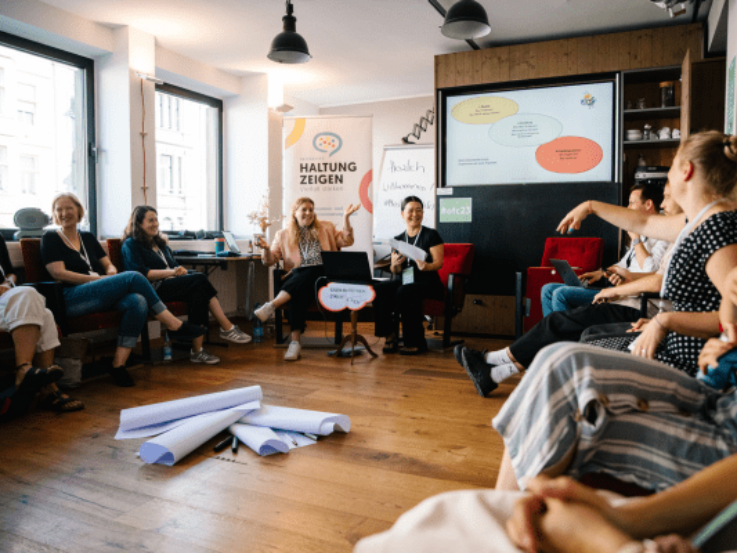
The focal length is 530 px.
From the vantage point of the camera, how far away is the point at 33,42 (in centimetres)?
458

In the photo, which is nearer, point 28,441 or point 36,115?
point 28,441

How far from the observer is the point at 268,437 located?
226cm

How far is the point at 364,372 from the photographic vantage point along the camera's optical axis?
12.0 ft

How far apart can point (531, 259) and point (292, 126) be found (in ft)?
10.0

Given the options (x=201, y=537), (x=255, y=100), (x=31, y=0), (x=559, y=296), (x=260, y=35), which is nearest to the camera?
(x=201, y=537)

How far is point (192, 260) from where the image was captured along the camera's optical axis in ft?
16.1

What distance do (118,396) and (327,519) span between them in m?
1.96

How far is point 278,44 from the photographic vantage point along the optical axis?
13.1 feet

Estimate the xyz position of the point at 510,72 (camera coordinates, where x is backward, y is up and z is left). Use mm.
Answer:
(-5119, 1989, -1391)

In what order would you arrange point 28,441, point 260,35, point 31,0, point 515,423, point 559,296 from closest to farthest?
1. point 515,423
2. point 28,441
3. point 559,296
4. point 31,0
5. point 260,35

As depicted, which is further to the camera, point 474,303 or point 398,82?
point 398,82

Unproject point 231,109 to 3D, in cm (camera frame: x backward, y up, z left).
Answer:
(-655, 205, 168)

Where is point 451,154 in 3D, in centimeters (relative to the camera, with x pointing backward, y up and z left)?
(-542, 126, -86)

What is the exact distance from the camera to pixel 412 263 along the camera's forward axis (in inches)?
173

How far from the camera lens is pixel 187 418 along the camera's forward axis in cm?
256

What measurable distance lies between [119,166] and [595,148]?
14.6ft

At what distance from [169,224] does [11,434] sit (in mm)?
3672

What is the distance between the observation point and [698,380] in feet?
3.69

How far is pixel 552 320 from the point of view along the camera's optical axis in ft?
8.91

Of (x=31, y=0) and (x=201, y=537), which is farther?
(x=31, y=0)

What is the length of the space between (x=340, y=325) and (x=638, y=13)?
3.72 meters

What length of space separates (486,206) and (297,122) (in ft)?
7.81
